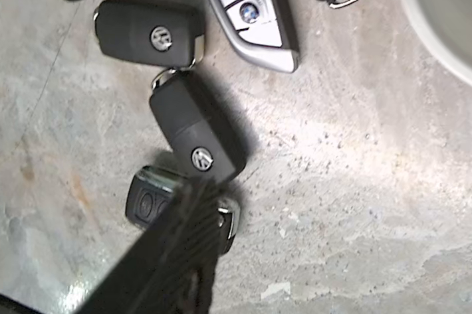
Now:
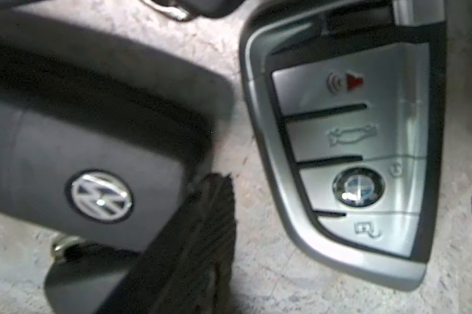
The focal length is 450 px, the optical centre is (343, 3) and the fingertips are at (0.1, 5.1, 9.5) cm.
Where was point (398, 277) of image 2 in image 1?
[282, 62]
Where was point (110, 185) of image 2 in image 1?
[163, 31]
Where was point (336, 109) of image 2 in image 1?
out of view
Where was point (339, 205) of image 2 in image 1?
[245, 24]
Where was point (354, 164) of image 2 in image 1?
[244, 1]
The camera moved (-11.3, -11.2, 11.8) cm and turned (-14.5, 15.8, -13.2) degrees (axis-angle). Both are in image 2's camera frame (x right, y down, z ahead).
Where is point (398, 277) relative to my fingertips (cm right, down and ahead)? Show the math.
In image 1: (282, 62)
Lens distortion: small
With the camera's turn undone = (282, 62) rotated by (14.5, -15.8, 13.2) degrees = (148, -84)
Shift in y = -84 - 277 = -361 px
Pixels from centre = -84 - 3 = -87 px
Depth = (focal length · move down - pixels from centre · move ahead) / shift = (450 · (-11.2) - (-87) · 11.8) / (-361) = (-5040 - (-1026.6)) / (-361) = -4013.4 / (-361) = 11.1 cm
Right of the camera ≈ 1.3 cm
Down from the camera ≈ 6.3 cm
Offset = (right, down, depth) - fingertips = (1.3, 6.3, 11.1) - (0.1, 5.1, 9.5) = (1.2, 1.2, 1.6) cm
Between the fingers? no
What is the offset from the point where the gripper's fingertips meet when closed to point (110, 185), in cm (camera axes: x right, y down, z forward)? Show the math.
In image 1: (163, 31)
Lens distortion: small
With the camera's turn undone = (163, 31) rotated by (14.5, -15.8, 13.2) degrees = (0, -157)
Shift in y = -157 - 185 = -342 px
Pixels from centre = -157 - 3 = -160 px
Depth = (focal length · move down - pixels from centre · move ahead) / shift = (450 · (-11.2) - (-160) · 11.8) / (-342) = (-5040 - (-1888)) / (-342) = -3152 / (-342) = 9.2 cm
Right of the camera ≈ -4.8 cm
Down from the camera ≈ 3.5 cm
Offset = (right, down, depth) - fingertips = (-4.8, 3.5, 9.2) - (0.1, 5.1, 9.5) = (-4.9, -1.6, -0.3) cm
Between the fingers? maybe
